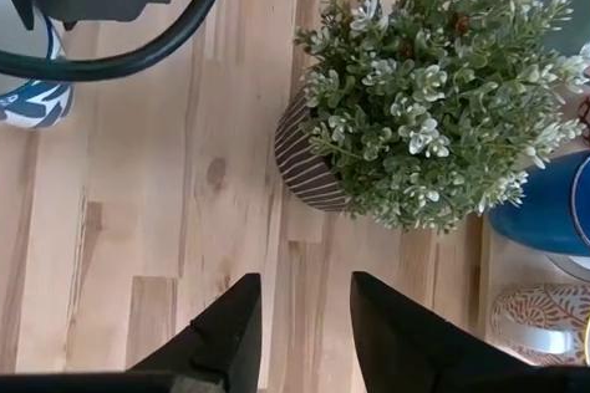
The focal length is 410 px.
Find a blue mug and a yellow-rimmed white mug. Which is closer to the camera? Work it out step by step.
Blue mug: at (586, 213), depth ≈ 36.1 cm
Yellow-rimmed white mug: at (565, 323), depth ≈ 31.1 cm
Compare the depths: 31.1 < 36.1
Closer: yellow-rimmed white mug
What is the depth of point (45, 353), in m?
0.342
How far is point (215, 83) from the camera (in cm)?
38.6
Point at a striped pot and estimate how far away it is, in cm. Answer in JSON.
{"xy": [310, 180], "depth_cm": 33.4}
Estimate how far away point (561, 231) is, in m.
0.314
